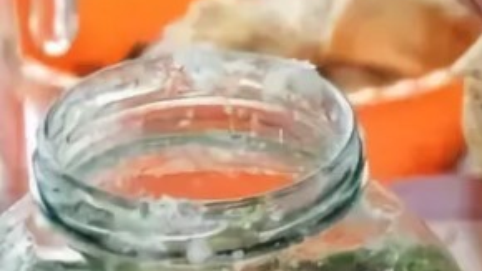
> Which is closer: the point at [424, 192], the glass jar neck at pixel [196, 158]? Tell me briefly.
That would be the glass jar neck at pixel [196, 158].
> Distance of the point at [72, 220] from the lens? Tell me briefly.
It's roughly 27.0 inches from the lens.
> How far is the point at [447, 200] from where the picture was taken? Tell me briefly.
Roughly 36.7 inches from the viewpoint.
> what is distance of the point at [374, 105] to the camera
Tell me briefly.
Somewhere near 42.8 inches.
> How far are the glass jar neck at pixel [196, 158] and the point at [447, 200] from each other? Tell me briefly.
Around 8.1 inches, point to point.
